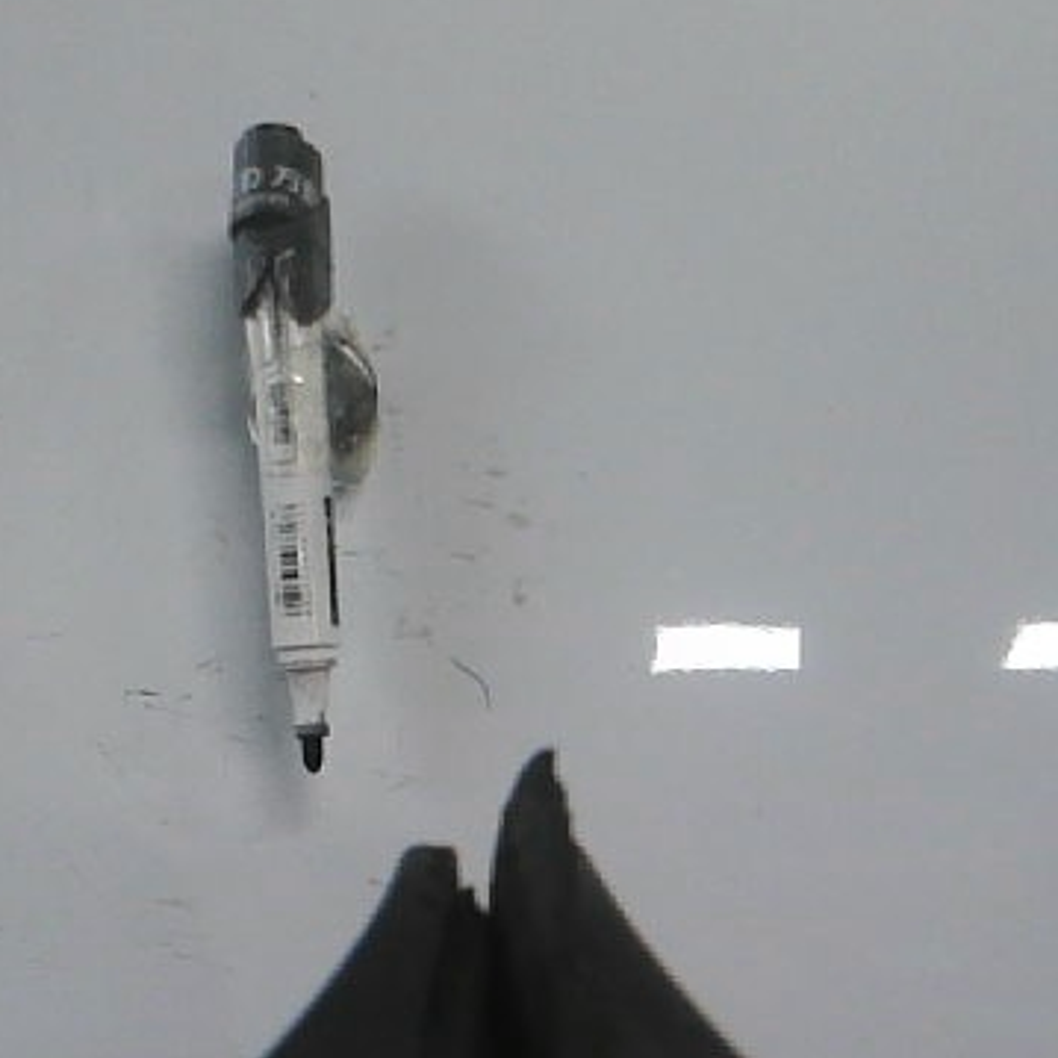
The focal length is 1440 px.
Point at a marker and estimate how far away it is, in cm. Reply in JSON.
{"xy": [310, 381], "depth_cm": 30.5}
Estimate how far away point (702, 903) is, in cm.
31.8
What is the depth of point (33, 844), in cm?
32.5
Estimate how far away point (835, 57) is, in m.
0.331
